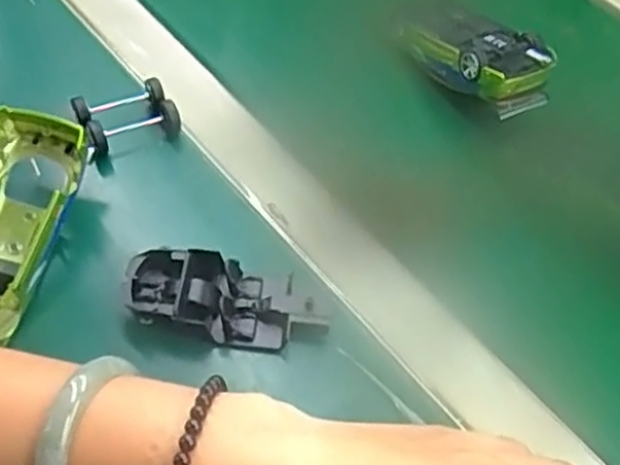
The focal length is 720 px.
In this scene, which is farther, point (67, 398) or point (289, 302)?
point (289, 302)

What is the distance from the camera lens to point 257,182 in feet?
1.553

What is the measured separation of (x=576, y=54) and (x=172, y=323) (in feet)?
1.507

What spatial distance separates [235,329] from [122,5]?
28.4cm

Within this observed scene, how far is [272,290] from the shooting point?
373 mm

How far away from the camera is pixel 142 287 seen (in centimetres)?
36.4

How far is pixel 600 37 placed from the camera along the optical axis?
61.5 cm

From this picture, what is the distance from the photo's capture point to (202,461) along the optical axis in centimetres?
23.4

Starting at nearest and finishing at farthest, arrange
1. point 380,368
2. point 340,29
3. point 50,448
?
1. point 50,448
2. point 380,368
3. point 340,29

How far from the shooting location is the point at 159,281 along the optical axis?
1.206 feet

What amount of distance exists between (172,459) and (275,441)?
3.4 centimetres

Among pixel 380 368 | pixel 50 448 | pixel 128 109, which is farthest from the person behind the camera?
pixel 128 109

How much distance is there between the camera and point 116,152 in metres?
0.430

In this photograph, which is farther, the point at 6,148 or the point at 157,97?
the point at 157,97

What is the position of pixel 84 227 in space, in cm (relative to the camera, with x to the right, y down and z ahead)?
(-12.6, -0.3, 40.2)

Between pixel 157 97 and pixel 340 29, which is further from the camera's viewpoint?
pixel 340 29

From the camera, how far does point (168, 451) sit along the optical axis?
23.7 cm

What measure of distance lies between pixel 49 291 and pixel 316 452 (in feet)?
0.703

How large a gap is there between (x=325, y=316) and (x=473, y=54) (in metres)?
0.194

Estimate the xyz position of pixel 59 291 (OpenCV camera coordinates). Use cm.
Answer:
(-13.8, 3.3, 39.6)

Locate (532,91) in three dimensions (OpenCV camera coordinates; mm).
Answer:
(138, -88, 449)

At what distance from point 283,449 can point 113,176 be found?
24.2 centimetres

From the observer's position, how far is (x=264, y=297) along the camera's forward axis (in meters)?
0.368
